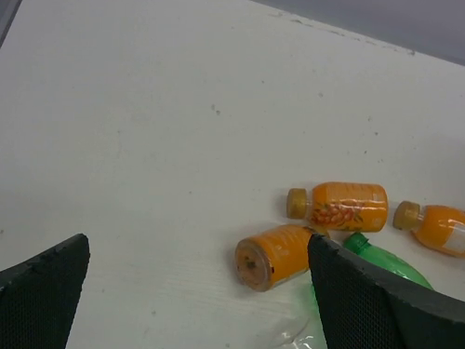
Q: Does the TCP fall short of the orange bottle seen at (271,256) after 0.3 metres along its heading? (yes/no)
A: No.
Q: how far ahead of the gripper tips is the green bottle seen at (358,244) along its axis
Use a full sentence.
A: The forward offset of the green bottle seen at (358,244) from the gripper's fingertips along the approach axis is 19 centimetres.
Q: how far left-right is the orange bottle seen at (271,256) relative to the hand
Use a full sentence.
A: The side-to-side move that centers the gripper on the orange bottle seen at (271,256) is 7 centimetres right.
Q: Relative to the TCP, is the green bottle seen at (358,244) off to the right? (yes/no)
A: Yes.
